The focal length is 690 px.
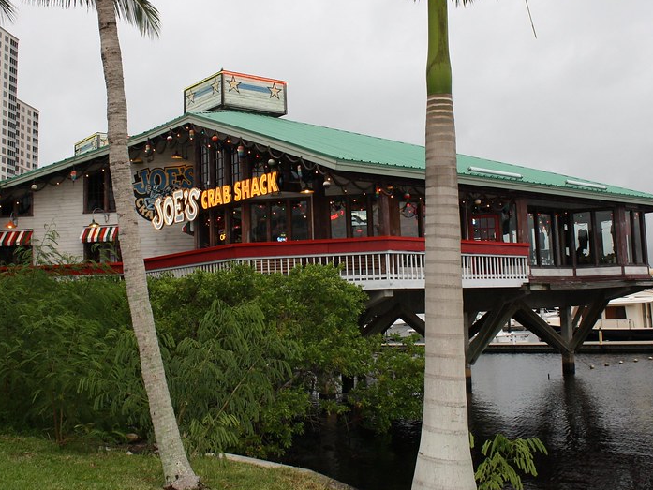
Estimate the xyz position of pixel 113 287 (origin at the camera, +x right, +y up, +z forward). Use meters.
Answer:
(-4.87, -0.96, 15.88)

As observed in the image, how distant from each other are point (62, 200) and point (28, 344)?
16.5 meters

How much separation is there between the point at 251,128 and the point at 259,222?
3.25 m

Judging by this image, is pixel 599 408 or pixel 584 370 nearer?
pixel 599 408

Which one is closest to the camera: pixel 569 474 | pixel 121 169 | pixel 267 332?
pixel 121 169

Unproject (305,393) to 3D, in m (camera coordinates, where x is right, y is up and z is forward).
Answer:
(-0.47, -3.34, 15.77)

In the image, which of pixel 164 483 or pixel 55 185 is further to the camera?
pixel 55 185

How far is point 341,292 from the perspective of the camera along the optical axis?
1592 centimetres

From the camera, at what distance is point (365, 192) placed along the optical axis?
2252 cm

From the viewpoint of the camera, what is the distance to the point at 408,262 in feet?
61.6

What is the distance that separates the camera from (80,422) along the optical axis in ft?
43.4

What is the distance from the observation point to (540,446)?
10.2 m

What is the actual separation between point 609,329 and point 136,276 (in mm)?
54064

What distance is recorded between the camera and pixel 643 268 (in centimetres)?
2935

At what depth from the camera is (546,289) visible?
24655 millimetres

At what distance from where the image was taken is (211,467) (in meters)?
12.0

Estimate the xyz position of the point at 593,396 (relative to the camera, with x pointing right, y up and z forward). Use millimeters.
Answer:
(12153, -6892, 31904)

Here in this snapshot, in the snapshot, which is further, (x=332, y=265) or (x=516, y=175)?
(x=516, y=175)

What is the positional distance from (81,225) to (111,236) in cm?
173

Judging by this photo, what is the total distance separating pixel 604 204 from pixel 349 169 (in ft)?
48.3

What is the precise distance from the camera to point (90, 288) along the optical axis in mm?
15128

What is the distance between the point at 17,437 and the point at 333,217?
12617 millimetres

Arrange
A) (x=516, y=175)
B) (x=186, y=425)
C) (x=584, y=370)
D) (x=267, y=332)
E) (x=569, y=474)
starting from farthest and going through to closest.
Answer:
(x=584, y=370), (x=516, y=175), (x=569, y=474), (x=267, y=332), (x=186, y=425)
